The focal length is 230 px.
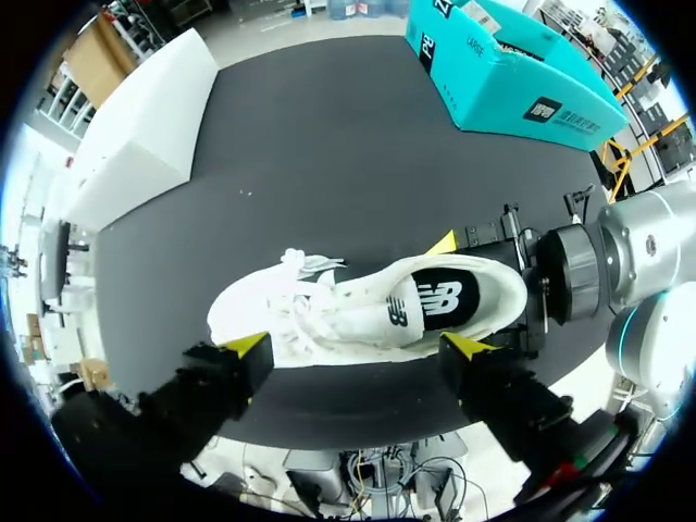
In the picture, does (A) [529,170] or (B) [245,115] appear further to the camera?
(B) [245,115]

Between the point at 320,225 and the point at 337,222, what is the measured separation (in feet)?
0.066

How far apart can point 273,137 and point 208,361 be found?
0.987ft

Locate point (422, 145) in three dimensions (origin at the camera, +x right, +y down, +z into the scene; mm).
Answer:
(91, -145, 265)

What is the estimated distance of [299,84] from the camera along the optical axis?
290 millimetres

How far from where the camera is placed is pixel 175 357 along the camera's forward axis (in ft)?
0.803

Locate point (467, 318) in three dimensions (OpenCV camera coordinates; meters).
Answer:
(0.108, 0.058, 0.192)

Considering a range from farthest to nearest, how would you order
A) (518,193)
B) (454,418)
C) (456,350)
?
(518,193) → (454,418) → (456,350)

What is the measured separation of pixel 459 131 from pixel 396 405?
0.372 m

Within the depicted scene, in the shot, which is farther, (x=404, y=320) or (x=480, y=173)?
(x=480, y=173)

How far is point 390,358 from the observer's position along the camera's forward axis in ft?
0.468

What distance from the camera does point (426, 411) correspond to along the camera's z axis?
0.223 m

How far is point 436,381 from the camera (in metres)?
0.228

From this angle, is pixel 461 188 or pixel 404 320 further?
pixel 461 188

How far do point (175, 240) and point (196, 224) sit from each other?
4.8cm

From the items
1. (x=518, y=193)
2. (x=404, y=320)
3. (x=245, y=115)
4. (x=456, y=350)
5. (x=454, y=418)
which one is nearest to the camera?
(x=456, y=350)

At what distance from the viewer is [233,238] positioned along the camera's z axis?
260 millimetres

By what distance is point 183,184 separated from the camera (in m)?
0.276

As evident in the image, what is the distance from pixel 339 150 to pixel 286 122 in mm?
99

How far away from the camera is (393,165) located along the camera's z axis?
263 millimetres

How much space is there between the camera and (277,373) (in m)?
0.238

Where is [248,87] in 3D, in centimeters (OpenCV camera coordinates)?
(-18.7, -30.4, 29.7)

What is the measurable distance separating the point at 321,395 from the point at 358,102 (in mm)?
391
